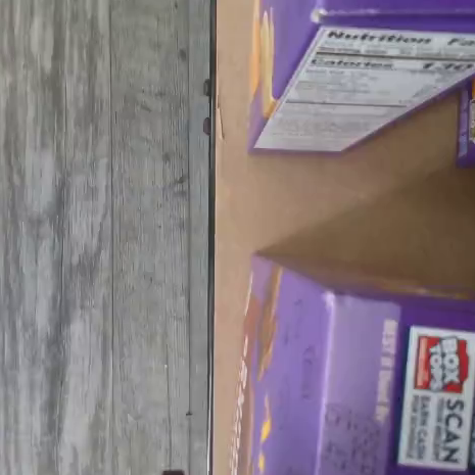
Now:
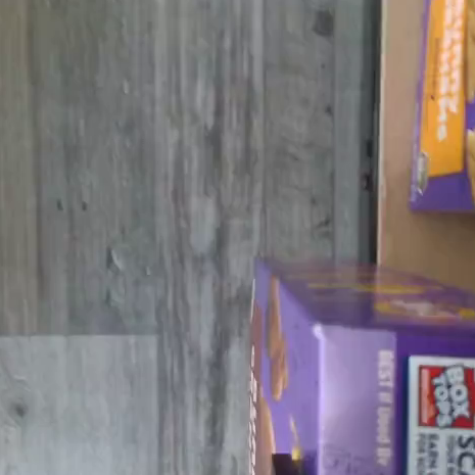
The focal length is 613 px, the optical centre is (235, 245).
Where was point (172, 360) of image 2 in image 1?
[3, 336]
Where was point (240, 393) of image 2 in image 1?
[83, 375]
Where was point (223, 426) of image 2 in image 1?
[62, 413]
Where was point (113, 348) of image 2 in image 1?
out of view
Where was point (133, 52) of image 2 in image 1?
out of view
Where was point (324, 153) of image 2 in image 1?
[178, 103]
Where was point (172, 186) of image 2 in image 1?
[4, 137]
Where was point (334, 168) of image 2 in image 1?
[189, 120]
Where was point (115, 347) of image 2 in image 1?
out of view
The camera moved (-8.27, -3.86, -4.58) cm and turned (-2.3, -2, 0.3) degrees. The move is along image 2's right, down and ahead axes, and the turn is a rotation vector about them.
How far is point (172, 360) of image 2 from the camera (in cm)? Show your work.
In image 1: (3, 336)
Lens distortion: small
With the camera's turn undone = (3, 336) rotated by (2.3, 2, -0.3) degrees = (29, 311)
Disparity in x = 29 - 172 = -143 px
Pixels from centre = 29 - 235 = -206 px
Depth = (focal length * move right - pixels from centre * move ahead) / disparity = (613 * (-8.27) - (-206) * (-4.58)) / (-143) = (-5069.51 - 943.48) / (-143) = -6012.99 / (-143) = 42.0 cm
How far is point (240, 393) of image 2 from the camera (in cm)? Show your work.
In image 1: (83, 375)
Lens distortion: small
With the camera's turn undone = (83, 375) rotated by (2.3, 2, -0.3) degrees = (107, 349)
Disparity in x = 107 - 240 = -133 px
Pixels from centre = 107 - 235 = -128 px
Depth = (focal length * move right - pixels from centre * move ahead) / disparity = (613 * (-8.27) - (-128) * (-4.58)) / (-133) = (-5069.51 - 586.24) / (-133) = -5655.75 / (-133) = 42.5 cm
